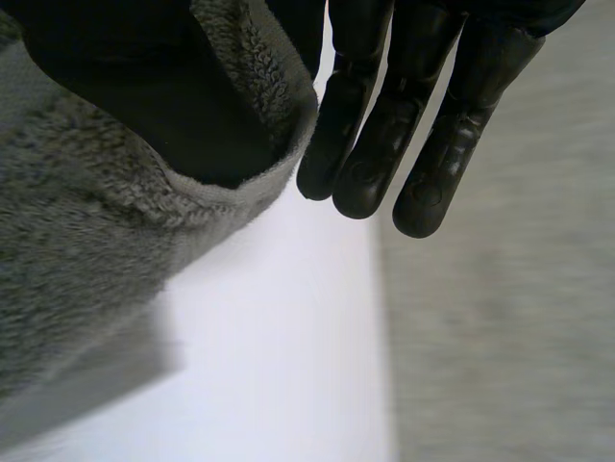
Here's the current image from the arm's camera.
- Estimate the real-world distance between the spot at 476,297 and the spot at 237,358. (Unit: cm)
= 38.9
- For this image, determine the depth of the spot at 294,389. (Unit: cm)
= 32.3
- Could you estimate how far the spot at 385,384 is from the camera, in cm?
= 56.8
